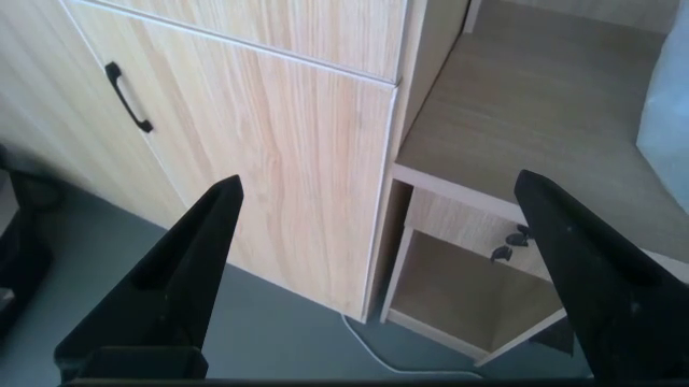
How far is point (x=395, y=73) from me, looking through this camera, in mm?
331 mm
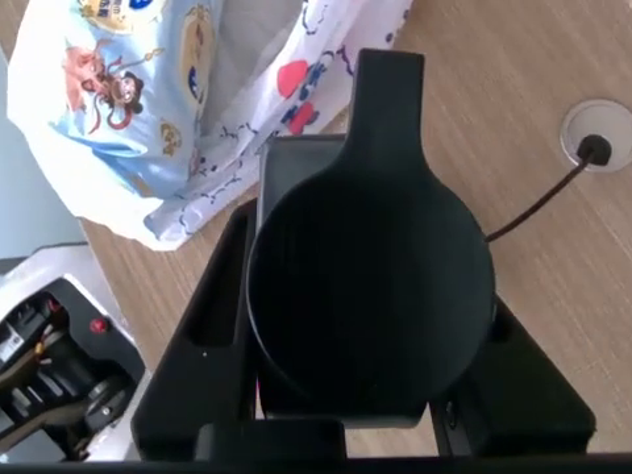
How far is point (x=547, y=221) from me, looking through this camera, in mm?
340 mm
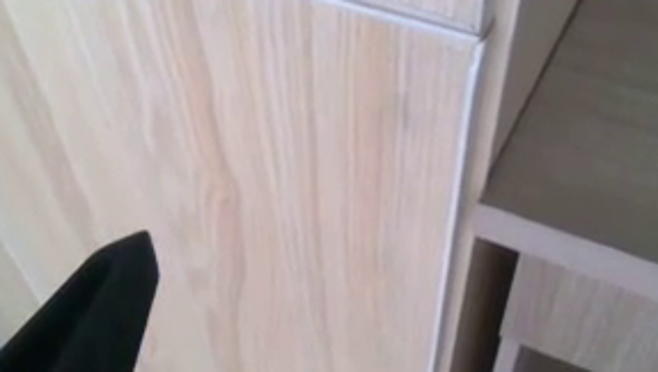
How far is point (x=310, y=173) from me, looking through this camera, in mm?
467 mm
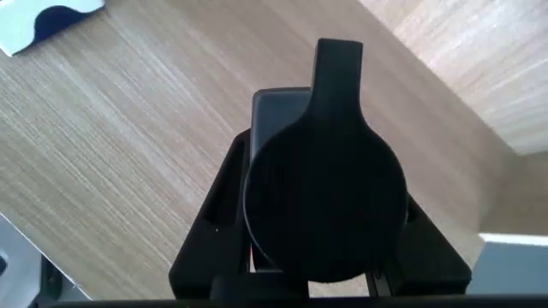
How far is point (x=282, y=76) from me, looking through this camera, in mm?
341 mm
